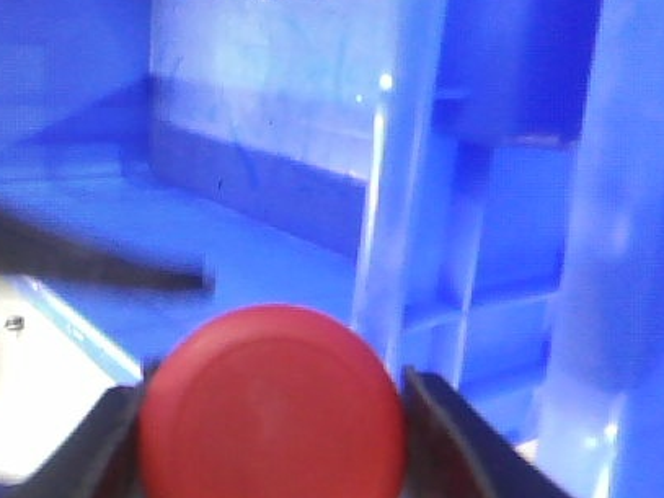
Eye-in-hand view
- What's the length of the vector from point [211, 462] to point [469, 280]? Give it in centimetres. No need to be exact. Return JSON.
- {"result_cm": 9}
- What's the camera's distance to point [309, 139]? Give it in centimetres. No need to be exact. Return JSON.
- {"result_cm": 43}
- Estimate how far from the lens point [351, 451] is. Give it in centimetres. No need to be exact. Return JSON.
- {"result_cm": 11}
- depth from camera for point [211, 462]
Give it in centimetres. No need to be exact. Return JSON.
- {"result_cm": 10}
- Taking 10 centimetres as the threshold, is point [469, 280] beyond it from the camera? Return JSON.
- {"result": true}
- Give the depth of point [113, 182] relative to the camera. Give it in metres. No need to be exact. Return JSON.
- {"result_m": 0.55}
